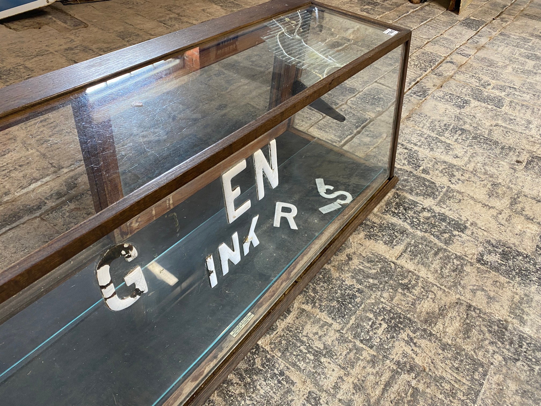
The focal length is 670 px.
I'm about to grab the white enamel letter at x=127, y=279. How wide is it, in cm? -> 10.0 centimetres
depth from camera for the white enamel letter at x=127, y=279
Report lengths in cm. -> 146.1 centimetres
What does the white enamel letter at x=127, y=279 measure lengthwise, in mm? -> 140 millimetres
